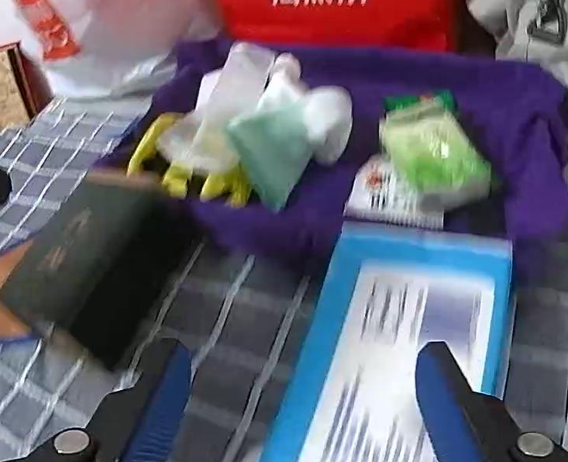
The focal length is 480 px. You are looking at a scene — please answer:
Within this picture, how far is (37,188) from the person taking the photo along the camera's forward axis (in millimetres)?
442

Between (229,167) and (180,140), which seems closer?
(229,167)

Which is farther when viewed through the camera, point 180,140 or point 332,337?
point 180,140

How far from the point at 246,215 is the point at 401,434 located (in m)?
0.169

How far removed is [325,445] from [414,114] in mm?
225

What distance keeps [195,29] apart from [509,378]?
43.7 centimetres

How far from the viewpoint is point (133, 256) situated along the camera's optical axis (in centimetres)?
28.7

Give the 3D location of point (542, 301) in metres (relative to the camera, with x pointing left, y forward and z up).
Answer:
(-0.149, 0.246, -0.042)

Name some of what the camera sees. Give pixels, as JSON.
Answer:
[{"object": "blue box", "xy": [409, 360]}]

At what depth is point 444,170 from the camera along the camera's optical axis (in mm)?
278

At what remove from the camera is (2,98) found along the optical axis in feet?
2.749

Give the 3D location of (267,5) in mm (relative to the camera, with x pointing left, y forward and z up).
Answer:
(17, 420, 215)

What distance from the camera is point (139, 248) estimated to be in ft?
0.951

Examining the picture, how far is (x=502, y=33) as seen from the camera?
1.198 ft

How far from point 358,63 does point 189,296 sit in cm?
25.3

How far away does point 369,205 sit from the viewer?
0.309 metres

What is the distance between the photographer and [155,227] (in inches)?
11.83
